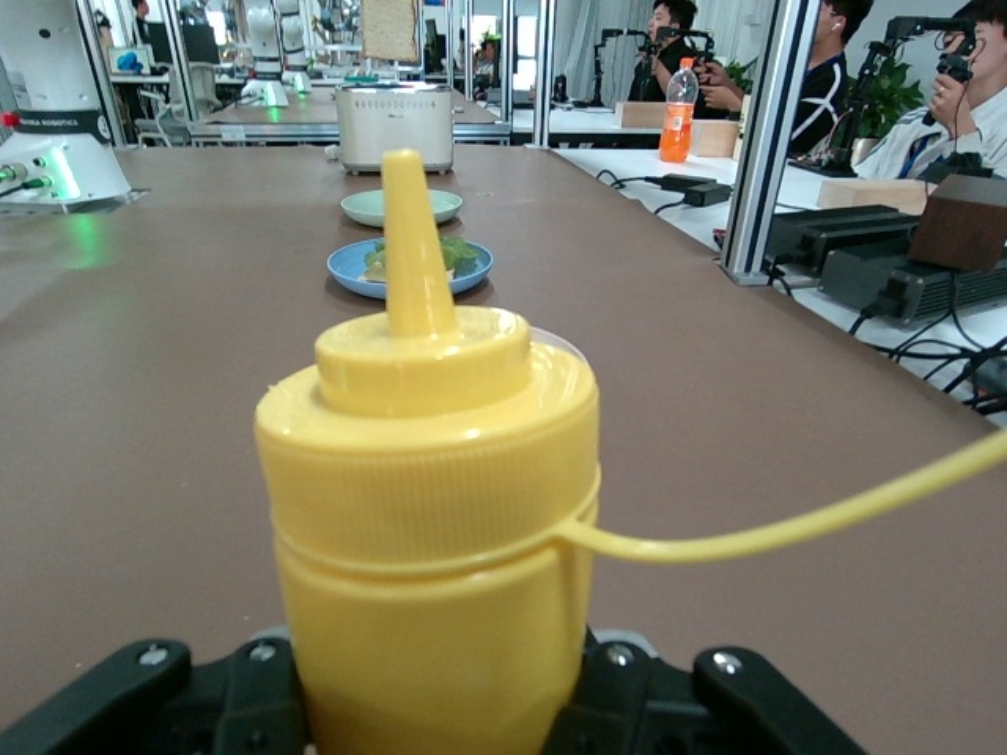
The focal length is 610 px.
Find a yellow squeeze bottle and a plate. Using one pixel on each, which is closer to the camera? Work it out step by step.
Yellow squeeze bottle: at (428, 455), depth ≈ 9.5 cm
Plate: at (348, 266), depth ≈ 73.0 cm
Depths: 9.5 < 73.0
Closer: yellow squeeze bottle
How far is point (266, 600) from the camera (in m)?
0.31
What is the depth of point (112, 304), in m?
0.65
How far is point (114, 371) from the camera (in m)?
0.52
